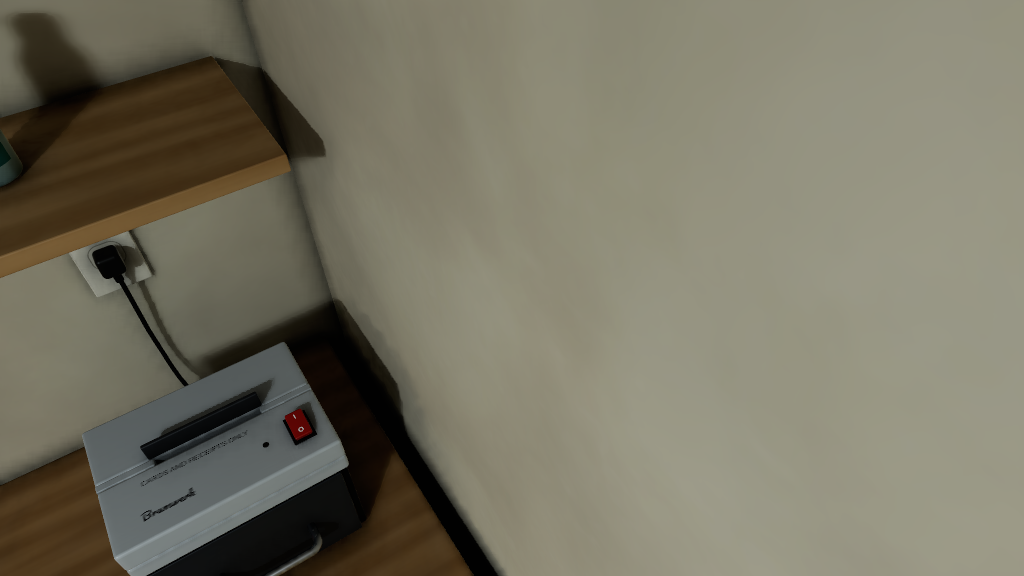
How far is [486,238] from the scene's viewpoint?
18.51 inches

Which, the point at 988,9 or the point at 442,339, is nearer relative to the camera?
the point at 988,9

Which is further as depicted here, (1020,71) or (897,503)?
(897,503)

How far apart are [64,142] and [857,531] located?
0.753m

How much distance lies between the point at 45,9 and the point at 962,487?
84.2 cm

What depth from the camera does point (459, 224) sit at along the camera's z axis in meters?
0.503

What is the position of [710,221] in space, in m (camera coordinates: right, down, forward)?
(0.074, -0.025, 0.269)

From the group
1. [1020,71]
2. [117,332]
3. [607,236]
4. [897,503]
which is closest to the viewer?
[1020,71]

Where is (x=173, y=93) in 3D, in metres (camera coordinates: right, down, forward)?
(-0.360, -0.207, 0.765)

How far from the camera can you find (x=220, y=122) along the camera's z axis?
2.367ft

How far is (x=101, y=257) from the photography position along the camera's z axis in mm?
861

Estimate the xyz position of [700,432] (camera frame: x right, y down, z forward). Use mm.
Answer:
(89, 68, 340)

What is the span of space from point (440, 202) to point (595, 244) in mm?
195

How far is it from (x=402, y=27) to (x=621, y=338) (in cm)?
23.6

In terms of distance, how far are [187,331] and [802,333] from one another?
3.169ft

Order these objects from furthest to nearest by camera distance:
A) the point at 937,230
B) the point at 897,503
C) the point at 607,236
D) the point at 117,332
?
the point at 117,332, the point at 607,236, the point at 897,503, the point at 937,230

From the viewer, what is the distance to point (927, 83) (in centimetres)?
17.6

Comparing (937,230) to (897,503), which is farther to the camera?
(897,503)

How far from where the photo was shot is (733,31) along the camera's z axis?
0.727 feet

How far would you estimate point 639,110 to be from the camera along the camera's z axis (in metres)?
0.278

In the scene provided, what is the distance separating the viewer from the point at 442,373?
72.8 centimetres

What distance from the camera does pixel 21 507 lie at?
0.983m

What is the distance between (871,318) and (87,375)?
1.034 m
